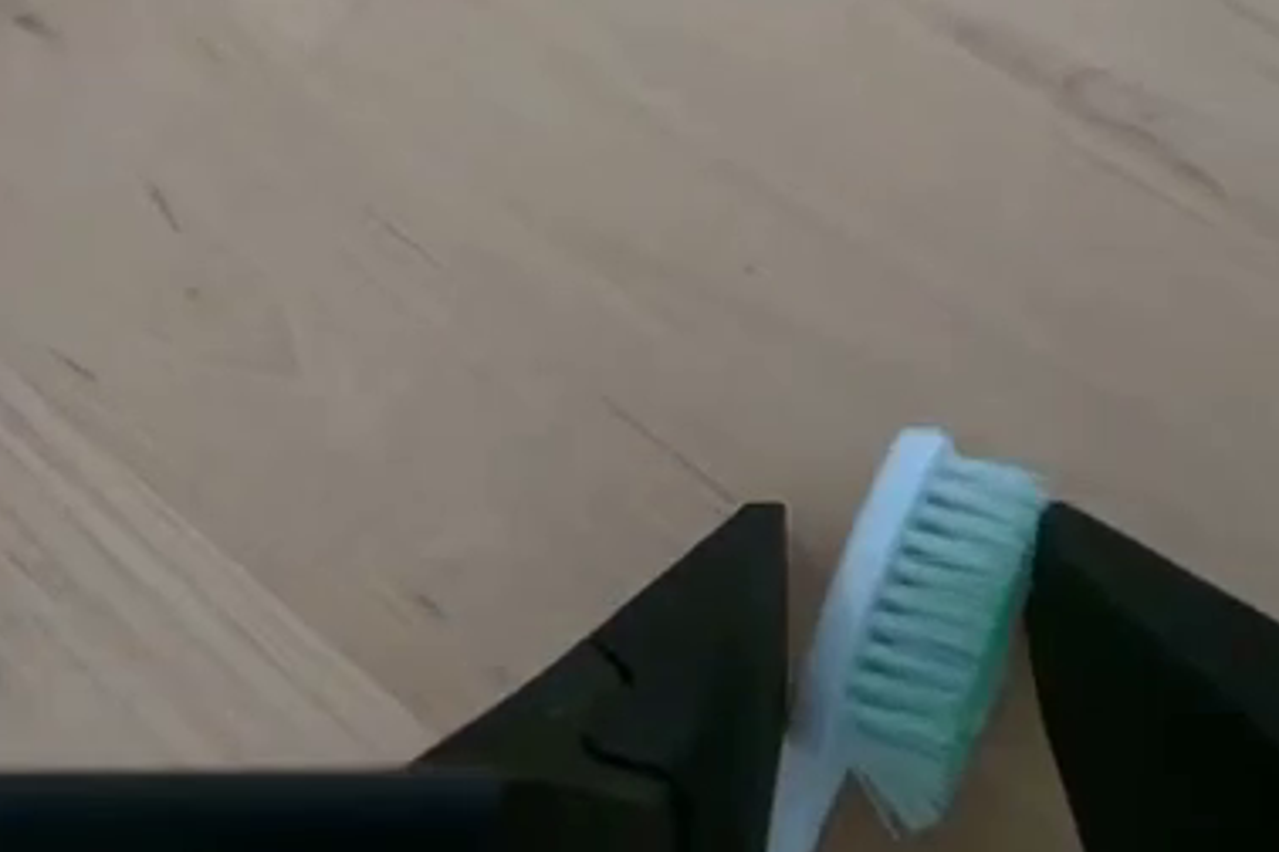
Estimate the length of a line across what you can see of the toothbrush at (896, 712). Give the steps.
Actual span: about 1.5 cm
Opposite edges: (802, 681), (975, 739)
Span in pixels = sqrt((975 - 802)^2 + (739 - 681)^2) = 182 px
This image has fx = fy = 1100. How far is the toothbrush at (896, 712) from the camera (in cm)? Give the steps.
Distance from the camera = focal length * actual span / span in pixels = 1100 * 1.5 / 182 = 9.1 cm
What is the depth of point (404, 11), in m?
0.112
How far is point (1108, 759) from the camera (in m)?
0.084
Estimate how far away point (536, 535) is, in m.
0.102
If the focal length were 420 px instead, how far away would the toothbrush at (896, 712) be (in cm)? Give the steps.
Distance from the camera = focal length * actual span / span in pixels = 420 * 1.5 / 182 = 3.5 cm
